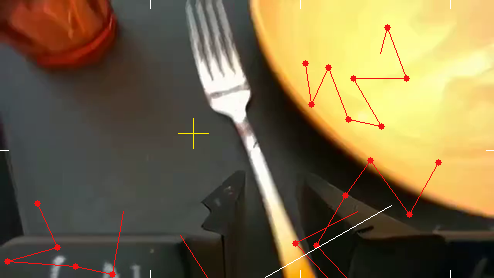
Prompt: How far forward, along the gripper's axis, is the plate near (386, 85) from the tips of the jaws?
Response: Close to 2.7 inches.

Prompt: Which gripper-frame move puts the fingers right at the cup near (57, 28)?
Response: That's 4.6 inches left, 2.7 inches up and 2.1 inches forward.

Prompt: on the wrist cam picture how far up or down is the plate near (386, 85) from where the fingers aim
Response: Approximately 1.4 inches up.

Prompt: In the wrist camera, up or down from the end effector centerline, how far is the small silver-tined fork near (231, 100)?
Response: Just 1.0 inches up.

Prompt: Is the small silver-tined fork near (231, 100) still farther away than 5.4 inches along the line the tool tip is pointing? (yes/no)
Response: no

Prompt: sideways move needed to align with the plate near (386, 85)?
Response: Roughly 3.1 inches right for the plate near (386, 85).

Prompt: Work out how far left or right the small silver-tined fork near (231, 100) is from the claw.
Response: 0.8 inches left, approximately.

